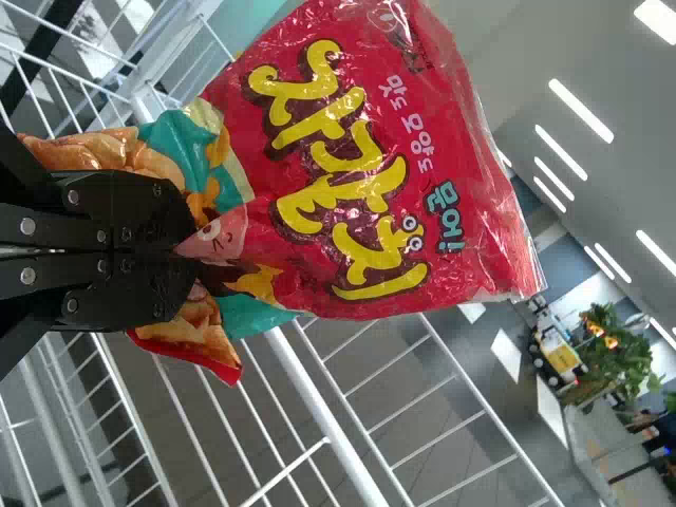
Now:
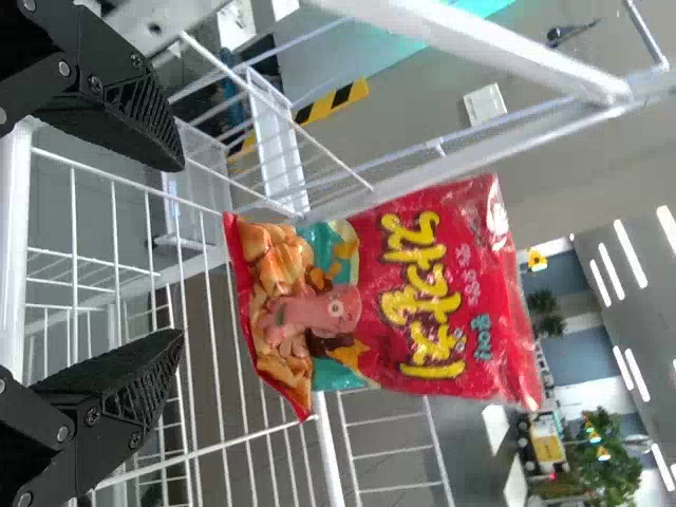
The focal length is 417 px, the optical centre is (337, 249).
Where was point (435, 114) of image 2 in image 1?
hidden
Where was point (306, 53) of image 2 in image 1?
hidden
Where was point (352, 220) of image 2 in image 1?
moved
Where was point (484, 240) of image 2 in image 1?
moved
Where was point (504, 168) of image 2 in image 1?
hidden
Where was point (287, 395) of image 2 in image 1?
moved
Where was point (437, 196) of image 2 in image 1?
moved
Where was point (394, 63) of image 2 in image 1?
[264, 27]
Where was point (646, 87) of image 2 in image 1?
out of view
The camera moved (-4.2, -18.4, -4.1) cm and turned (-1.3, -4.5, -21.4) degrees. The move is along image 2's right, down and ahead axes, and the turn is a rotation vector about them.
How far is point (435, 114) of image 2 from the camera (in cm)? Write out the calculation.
In image 1: hidden, so can't triangulate
Estimated depth ≈ 147.9 cm
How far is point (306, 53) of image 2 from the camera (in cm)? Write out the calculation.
In image 1: hidden, so can't triangulate
Estimated depth ≈ 181.5 cm
